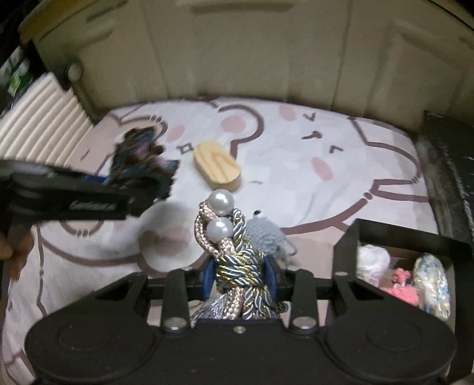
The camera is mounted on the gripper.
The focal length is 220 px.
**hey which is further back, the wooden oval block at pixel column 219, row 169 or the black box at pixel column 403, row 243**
The wooden oval block.

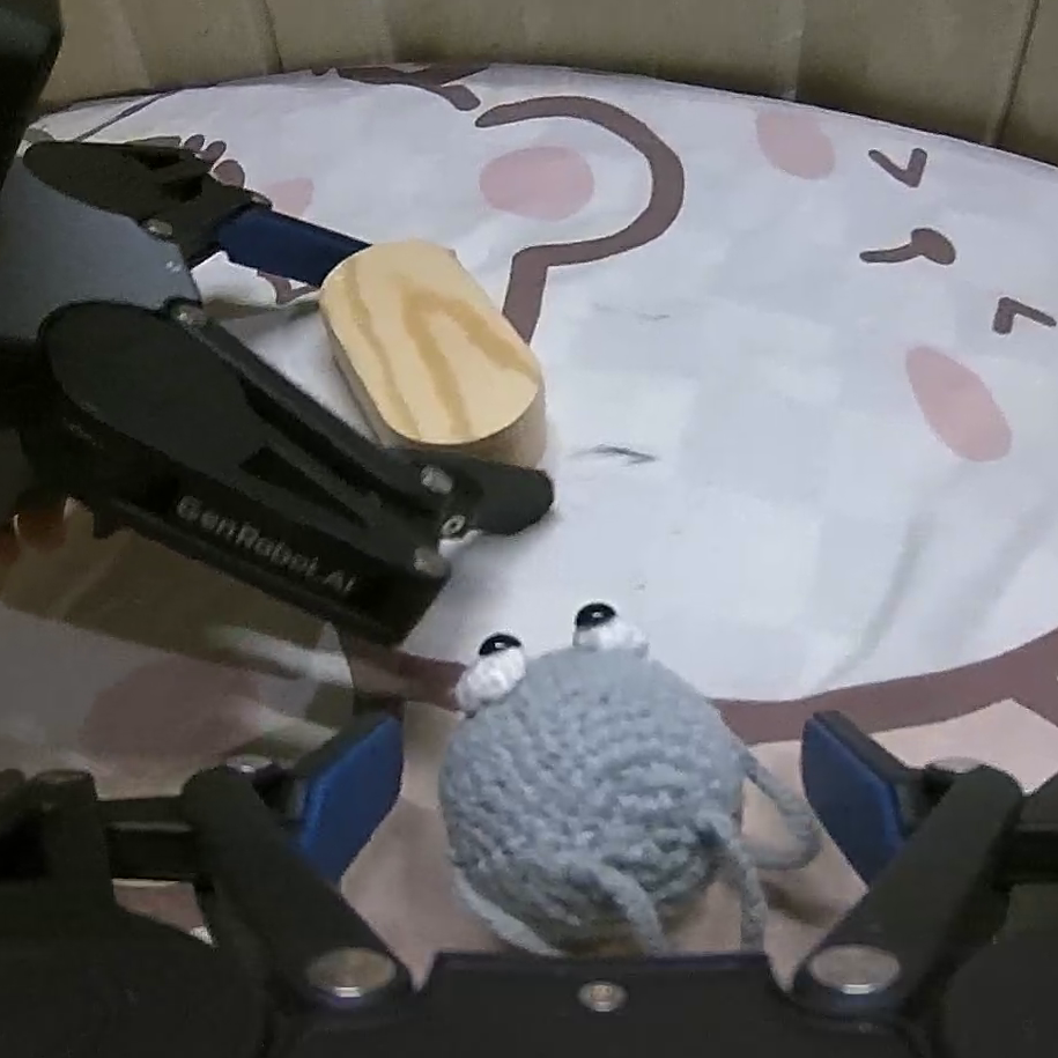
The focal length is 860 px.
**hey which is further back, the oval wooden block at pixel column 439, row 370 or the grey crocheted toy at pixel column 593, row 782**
The oval wooden block.

